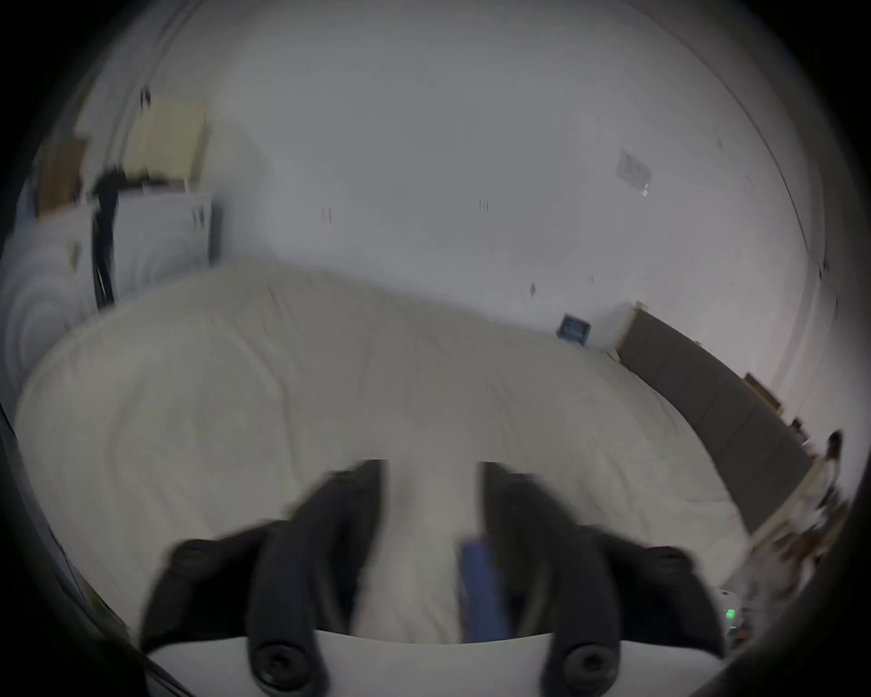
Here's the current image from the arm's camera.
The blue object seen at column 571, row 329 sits 119.4 centimetres from the camera.
